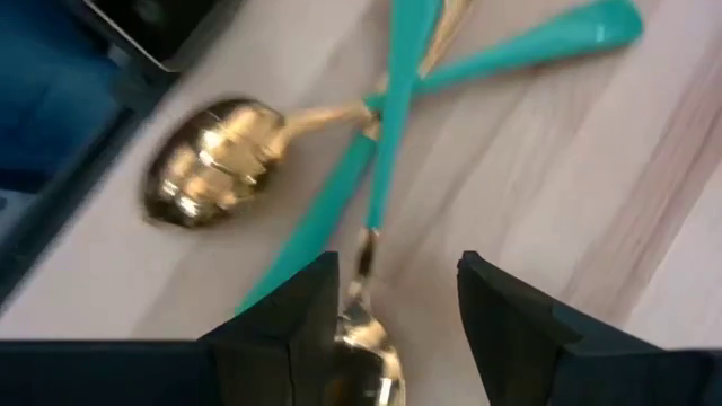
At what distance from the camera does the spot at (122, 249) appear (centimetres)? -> 13.0 centimetres, roughly.
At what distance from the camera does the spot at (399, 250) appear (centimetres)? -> Roughly 12.1 centimetres.
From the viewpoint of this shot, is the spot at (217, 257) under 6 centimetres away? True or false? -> false
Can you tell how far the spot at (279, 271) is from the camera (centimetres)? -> Looks like 11.8 centimetres.
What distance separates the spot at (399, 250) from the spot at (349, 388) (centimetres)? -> Estimated: 4.4 centimetres.
